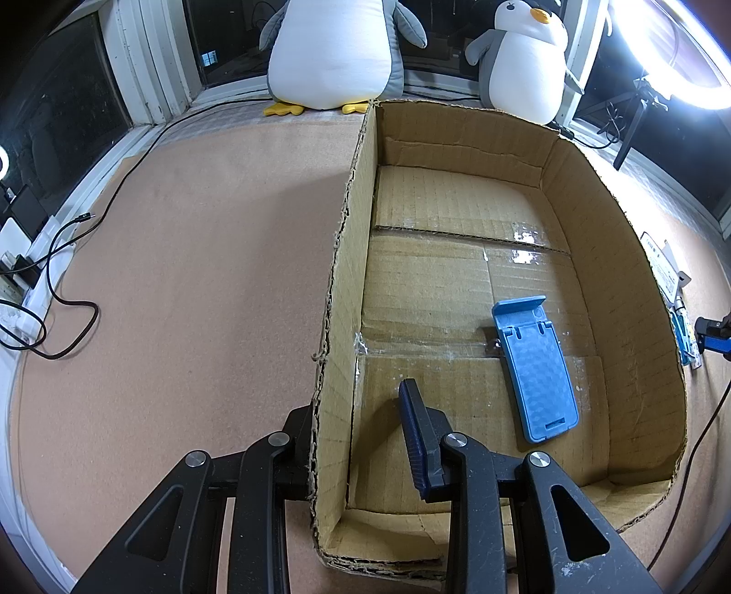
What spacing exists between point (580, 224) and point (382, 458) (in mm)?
208

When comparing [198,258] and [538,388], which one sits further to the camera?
[198,258]

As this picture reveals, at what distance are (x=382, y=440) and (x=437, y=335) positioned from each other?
2.42 inches

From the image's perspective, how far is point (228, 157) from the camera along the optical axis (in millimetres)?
240

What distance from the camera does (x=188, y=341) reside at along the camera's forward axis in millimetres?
147

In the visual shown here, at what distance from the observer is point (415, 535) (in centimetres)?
8.4

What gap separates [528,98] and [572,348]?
33.6cm

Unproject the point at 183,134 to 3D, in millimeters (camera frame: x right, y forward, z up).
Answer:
(-278, 294, 267)

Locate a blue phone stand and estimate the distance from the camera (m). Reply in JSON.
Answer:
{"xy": [535, 366], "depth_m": 0.126}

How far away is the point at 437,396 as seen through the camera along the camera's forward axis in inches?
5.05

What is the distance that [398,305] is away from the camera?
154 millimetres

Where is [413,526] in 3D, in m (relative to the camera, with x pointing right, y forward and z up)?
(0.020, 0.094, -0.093)

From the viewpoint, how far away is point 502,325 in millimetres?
140

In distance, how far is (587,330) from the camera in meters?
0.145

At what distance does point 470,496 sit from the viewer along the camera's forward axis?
0.055 metres

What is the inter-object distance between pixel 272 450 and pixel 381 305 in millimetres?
99

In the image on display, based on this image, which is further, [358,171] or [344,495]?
[358,171]
